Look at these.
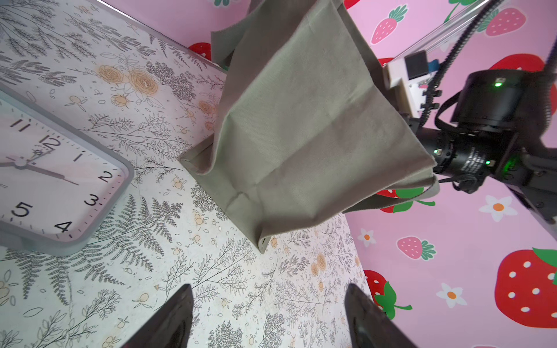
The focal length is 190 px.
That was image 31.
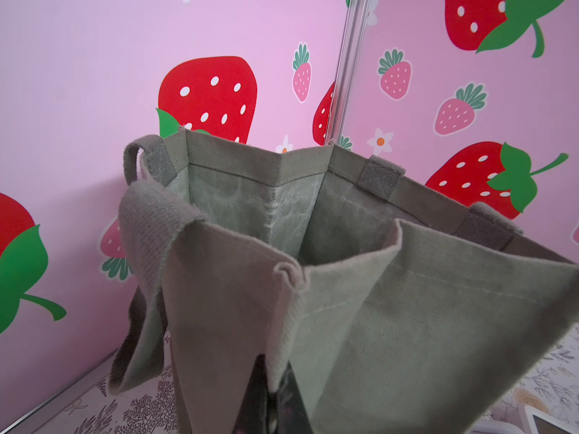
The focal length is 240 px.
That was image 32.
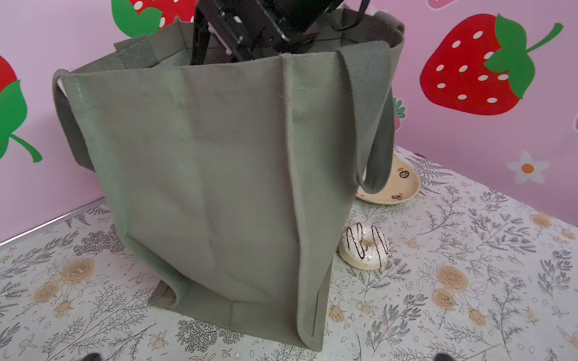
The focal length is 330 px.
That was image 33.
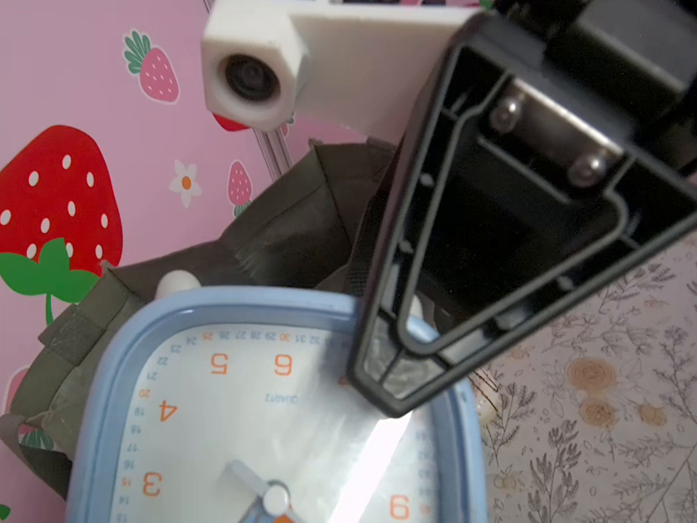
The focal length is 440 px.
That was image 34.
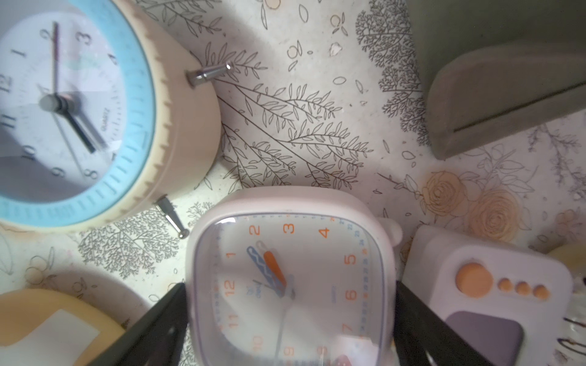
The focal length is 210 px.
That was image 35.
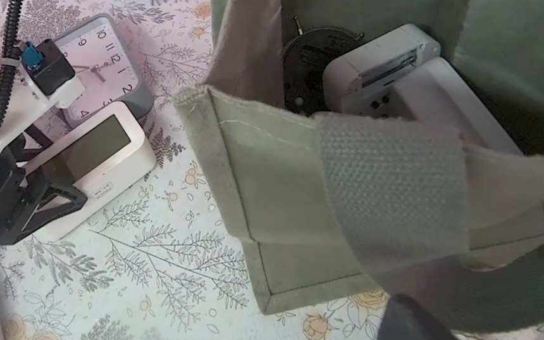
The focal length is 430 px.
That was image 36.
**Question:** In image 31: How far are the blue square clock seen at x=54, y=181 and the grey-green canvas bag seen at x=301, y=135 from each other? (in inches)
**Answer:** 10.7

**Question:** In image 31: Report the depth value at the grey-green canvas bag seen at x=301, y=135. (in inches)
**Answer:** 9.7

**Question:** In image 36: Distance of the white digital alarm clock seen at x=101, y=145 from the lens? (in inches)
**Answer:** 16.0

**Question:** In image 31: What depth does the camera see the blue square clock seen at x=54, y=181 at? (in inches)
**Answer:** 8.0

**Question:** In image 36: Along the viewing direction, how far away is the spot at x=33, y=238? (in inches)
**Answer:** 16.6

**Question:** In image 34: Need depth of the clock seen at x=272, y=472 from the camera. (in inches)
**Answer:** 4.0

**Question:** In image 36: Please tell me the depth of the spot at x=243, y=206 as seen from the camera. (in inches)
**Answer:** 8.5

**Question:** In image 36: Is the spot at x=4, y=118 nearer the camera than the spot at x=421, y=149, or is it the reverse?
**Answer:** spot at x=421, y=149

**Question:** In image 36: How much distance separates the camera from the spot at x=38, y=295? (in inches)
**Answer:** 15.7

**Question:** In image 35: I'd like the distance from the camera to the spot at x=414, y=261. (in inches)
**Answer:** 4.7

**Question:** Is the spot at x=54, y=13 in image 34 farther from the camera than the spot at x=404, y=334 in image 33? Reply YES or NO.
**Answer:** YES

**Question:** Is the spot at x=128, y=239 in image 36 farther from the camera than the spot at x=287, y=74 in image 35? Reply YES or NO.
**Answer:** YES

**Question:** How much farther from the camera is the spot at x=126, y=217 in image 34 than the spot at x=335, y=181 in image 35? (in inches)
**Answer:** 16.1

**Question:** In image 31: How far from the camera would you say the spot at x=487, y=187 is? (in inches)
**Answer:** 19.9

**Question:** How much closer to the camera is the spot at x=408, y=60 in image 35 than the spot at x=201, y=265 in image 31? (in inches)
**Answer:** 6.2

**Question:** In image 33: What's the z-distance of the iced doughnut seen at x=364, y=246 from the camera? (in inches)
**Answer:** 17.7

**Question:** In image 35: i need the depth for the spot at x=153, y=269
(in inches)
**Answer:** 5.0

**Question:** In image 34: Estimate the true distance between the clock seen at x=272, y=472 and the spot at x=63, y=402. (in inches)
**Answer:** 11.2

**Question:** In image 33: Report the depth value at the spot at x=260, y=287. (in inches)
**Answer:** 14.0

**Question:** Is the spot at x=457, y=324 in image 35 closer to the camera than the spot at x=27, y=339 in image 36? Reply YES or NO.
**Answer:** YES

